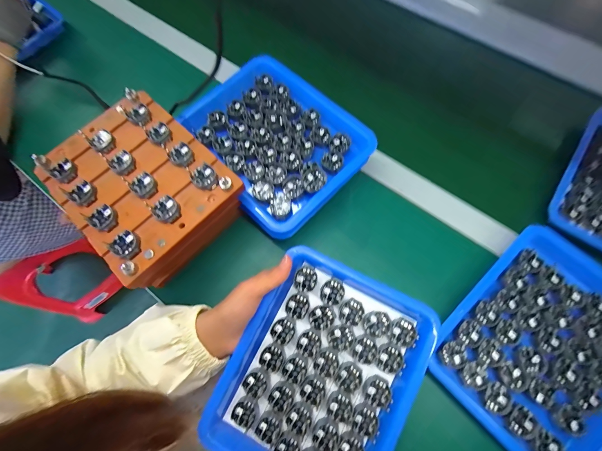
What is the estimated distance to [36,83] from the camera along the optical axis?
0.445 m

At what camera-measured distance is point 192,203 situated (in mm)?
294

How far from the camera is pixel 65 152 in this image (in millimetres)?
314

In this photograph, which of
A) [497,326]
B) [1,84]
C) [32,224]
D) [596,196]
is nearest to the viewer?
[497,326]

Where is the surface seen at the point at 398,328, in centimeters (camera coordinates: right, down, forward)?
(10.1, 10.8, 30.7)

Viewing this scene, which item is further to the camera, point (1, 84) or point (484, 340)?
point (1, 84)

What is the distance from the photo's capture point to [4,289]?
0.685 m

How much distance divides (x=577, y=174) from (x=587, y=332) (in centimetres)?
20.7

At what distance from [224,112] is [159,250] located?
0.208 m

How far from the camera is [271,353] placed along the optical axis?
0.306 metres

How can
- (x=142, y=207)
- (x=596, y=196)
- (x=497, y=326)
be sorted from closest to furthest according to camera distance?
(x=142, y=207) < (x=497, y=326) < (x=596, y=196)

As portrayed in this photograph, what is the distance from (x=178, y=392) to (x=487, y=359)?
1.092ft

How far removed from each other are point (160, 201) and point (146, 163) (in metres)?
0.052

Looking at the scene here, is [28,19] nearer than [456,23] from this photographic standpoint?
Yes

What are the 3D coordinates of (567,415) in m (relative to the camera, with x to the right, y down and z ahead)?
(0.263, 0.188, 0.293)

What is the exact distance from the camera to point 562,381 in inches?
11.92

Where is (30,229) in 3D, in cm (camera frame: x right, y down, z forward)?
(-54.8, 0.8, 58.2)

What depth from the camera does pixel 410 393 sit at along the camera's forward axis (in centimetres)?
28.2

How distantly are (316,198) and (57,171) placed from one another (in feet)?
0.926

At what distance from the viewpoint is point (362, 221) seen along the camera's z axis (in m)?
0.380

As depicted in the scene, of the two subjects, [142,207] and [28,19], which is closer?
[142,207]

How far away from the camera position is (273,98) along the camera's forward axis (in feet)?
1.297

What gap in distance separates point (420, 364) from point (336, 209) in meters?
0.191
